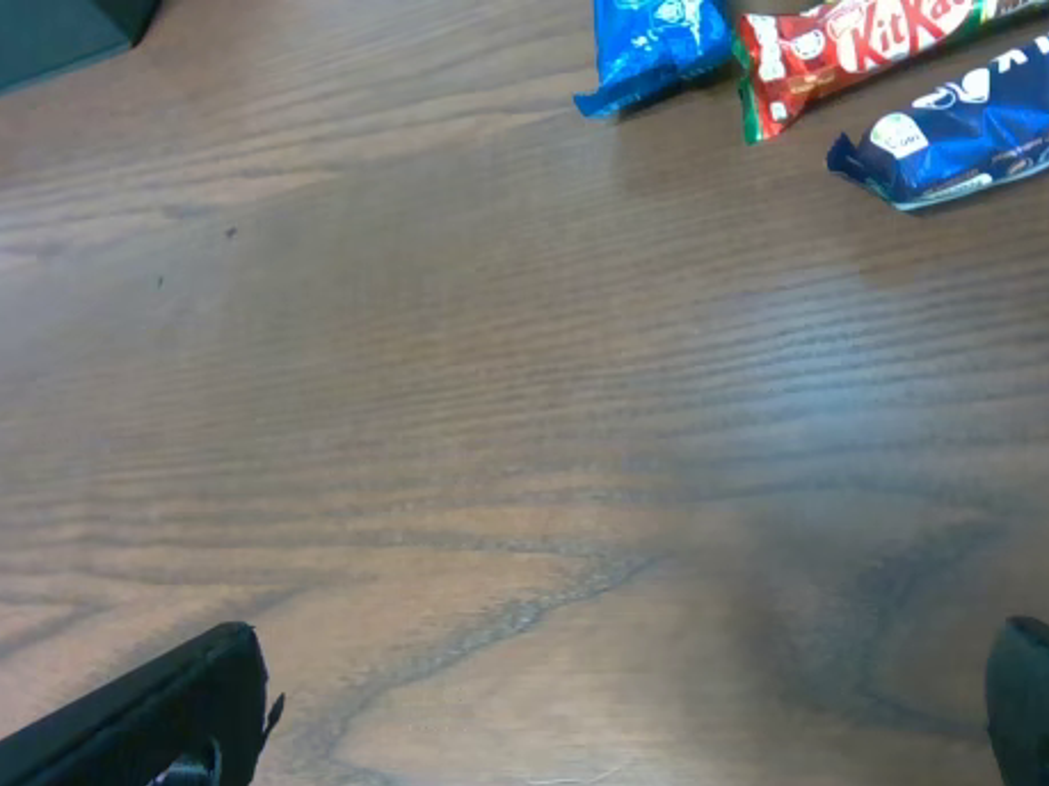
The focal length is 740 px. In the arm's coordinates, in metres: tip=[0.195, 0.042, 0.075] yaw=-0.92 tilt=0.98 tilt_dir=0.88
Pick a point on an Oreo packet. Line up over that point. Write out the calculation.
Oreo packet: at (663, 44)
Going straight down, the gripper lands at: (739, 742)
Gap right in the image ≈ -0.003 m
Gap up in the image ≈ 0.206 m
Image right, in the arm's axes = (cos(yaw), sin(yaw)) = (cos(-0.92), sin(-0.92)) = (0.606, -0.796)
Image up, in the arm's axes = (-sin(yaw), cos(yaw)) = (0.796, 0.606)
Move = gap right * image right + gap up * image up = -0.003 * (0.606, -0.796) + 0.206 * (0.796, 0.606) = (0.162, 0.127) m
Target = tip + move = (0.195, 0.042) + (0.162, 0.127) = (0.357, 0.169) m
Distance to move = sqrt(0.162^2 + 0.127^2) = 0.206 m
Lined up before the move (within 0.02 m)? 0.206 >= 0.02, so no
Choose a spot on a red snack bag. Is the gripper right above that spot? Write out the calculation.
Red snack bag: at (807, 53)
Going straight down, the gripper lands at: (739, 742)
Gap right in the image ≈ 0.040 m
Gap up in the image ≈ 0.188 m
Image right, in the arm's axes = (cos(yaw), sin(yaw)) = (cos(-0.92), sin(-0.92)) = (0.606, -0.796)
Image up, in the arm's axes = (-sin(yaw), cos(yaw)) = (0.796, 0.606)
Move = gap right * image right + gap up * image up = 0.040 * (0.606, -0.796) + 0.188 * (0.796, 0.606) = (0.174, 0.082) m
Target = tip + move = (0.195, 0.042) + (0.174, 0.082) = (0.369, 0.124) m
Distance to move = sqrt(0.174^2 + 0.082^2) = 0.192 m
Lined up (within 0.02 m)? 0.192 >= 0.02, so no
